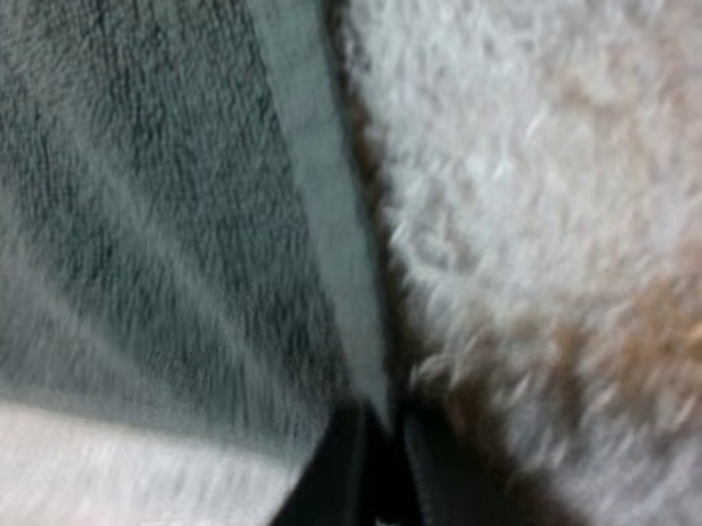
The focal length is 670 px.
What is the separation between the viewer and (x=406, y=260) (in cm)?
10.4

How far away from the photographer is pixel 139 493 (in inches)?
6.08

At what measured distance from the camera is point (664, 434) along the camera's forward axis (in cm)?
8.5

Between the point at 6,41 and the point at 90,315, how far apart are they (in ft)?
0.201

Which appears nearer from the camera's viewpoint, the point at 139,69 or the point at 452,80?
the point at 452,80

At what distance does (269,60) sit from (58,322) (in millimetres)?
89

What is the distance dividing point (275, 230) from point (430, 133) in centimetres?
3.7

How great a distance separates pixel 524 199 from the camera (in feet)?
0.289

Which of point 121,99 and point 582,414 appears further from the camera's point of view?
point 121,99

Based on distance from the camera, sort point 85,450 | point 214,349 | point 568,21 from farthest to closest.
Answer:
point 85,450, point 214,349, point 568,21

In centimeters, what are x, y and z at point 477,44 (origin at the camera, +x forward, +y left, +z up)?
(8.7, -1.5, 3.0)

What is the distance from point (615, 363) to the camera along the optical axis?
8.6 cm

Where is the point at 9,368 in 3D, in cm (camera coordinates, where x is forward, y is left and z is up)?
(17.7, 9.2, -2.5)

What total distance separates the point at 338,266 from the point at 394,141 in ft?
0.080

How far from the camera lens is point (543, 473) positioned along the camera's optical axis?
3.84 inches

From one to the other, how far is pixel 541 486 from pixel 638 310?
0.032 metres

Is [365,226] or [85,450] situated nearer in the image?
[365,226]

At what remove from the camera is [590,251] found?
0.084 meters

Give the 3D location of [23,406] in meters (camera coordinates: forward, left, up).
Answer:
(0.176, 0.088, -0.035)

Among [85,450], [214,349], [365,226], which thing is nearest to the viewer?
[365,226]

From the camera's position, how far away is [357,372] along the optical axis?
0.115 m

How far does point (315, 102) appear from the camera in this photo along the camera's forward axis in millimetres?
108
